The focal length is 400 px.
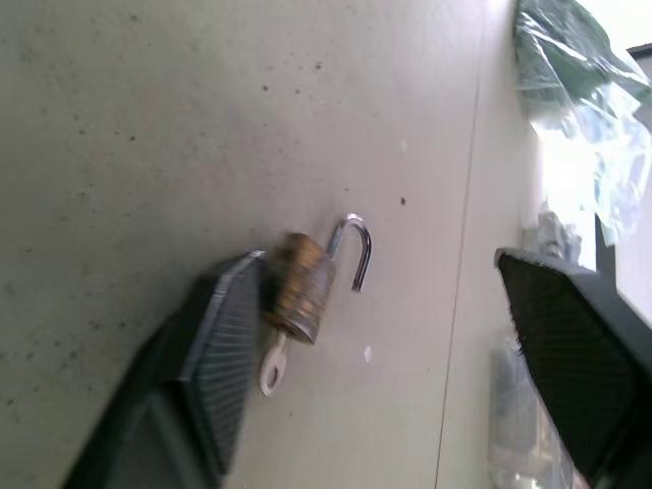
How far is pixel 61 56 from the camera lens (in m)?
0.071

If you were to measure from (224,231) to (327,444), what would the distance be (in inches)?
3.38

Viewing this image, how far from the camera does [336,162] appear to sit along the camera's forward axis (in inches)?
5.71

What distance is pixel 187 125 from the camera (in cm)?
9.2

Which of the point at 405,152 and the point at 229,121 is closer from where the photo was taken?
the point at 229,121

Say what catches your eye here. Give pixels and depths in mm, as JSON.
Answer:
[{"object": "brass padlock", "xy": [301, 285], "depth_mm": 108}, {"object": "key", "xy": [273, 367], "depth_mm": 114}]

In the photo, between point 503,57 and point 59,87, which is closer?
point 59,87

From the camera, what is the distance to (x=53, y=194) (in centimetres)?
6.9

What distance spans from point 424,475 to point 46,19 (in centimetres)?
23.7

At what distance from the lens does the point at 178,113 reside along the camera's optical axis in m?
0.091

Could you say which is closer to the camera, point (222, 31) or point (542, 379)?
point (542, 379)

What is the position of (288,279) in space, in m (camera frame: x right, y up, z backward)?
(-0.008, -0.009, -0.104)

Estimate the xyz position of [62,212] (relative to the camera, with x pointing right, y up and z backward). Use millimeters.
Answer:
(-46, 6, -71)

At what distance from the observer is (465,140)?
0.919ft

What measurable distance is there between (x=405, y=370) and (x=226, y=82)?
0.154 m

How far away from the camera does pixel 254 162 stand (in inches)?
4.33

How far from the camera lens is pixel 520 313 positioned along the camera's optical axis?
90mm
